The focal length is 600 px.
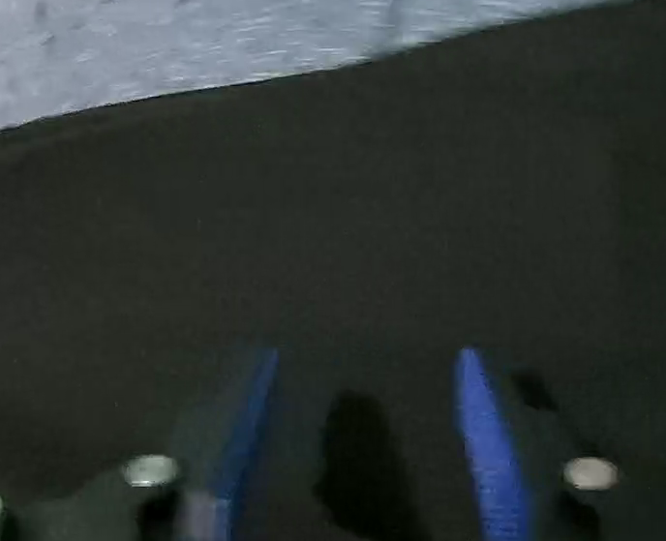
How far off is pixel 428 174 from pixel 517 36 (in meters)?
0.073

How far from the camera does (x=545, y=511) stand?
2.80 inches

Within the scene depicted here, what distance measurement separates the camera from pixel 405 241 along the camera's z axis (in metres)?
0.192

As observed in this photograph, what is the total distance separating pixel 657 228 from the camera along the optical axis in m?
0.164

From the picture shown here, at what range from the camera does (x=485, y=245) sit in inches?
7.15

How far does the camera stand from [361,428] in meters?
0.161

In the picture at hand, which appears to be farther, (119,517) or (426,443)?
(426,443)

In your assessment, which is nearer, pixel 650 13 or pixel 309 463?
pixel 309 463

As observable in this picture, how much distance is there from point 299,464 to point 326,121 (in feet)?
0.414

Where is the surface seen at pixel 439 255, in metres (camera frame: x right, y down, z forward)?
(0.034, -0.005, 0.186)

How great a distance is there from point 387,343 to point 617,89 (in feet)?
0.396

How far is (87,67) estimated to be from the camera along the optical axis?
35.6 centimetres

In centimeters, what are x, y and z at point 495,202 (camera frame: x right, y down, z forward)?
(5.2, -2.1, 18.6)

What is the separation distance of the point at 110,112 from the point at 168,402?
0.154 metres

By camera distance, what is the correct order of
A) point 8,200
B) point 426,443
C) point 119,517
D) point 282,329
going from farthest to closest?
point 8,200, point 282,329, point 426,443, point 119,517

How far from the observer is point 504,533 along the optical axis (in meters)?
0.075

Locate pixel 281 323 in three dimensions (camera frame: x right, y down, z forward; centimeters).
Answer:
(-1.7, 1.8, 19.5)

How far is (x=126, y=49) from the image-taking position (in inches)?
13.60

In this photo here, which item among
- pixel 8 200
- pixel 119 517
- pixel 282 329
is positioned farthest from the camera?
pixel 8 200

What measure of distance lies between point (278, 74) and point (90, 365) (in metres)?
0.159

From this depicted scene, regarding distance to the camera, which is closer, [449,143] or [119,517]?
[119,517]

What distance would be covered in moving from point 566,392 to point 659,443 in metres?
0.030

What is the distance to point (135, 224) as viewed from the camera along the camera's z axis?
0.237m
